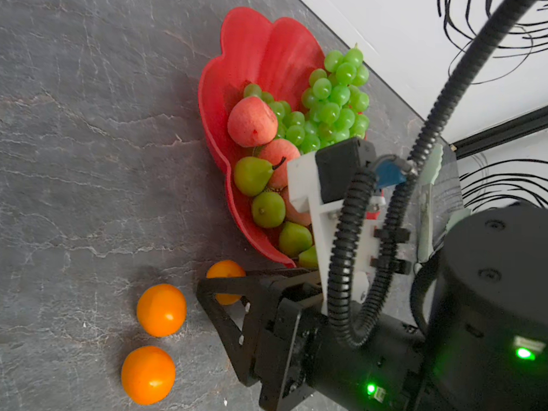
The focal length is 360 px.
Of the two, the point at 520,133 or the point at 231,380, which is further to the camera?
the point at 520,133

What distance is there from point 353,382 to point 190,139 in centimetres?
21.7

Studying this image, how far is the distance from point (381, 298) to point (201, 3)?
0.312m

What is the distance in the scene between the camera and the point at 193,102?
12.78 inches

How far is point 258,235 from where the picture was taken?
1.020 feet

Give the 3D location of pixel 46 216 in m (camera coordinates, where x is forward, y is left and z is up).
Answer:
(0.206, 0.140, -0.006)

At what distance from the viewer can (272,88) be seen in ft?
1.300

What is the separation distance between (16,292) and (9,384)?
0.047 meters

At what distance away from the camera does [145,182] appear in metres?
0.266

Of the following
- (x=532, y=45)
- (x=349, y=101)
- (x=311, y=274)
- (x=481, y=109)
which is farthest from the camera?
(x=481, y=109)

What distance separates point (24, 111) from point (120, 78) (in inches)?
3.12

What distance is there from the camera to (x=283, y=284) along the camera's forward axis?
209mm

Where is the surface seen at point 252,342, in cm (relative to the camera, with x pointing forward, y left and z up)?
(21.2, 1.4, -7.8)

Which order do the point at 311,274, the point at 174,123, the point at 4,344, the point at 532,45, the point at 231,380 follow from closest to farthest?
1. the point at 4,344
2. the point at 311,274
3. the point at 231,380
4. the point at 174,123
5. the point at 532,45

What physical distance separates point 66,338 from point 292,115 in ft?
0.902

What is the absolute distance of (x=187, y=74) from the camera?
32.9 centimetres

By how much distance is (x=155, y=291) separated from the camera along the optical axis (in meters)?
0.224

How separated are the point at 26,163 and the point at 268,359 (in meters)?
0.181

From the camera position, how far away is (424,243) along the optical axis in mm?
596

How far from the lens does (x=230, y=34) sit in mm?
311

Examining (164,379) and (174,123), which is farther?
(174,123)

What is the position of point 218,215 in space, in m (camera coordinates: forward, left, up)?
(0.311, 0.050, -0.009)

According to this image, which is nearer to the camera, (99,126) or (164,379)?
(164,379)
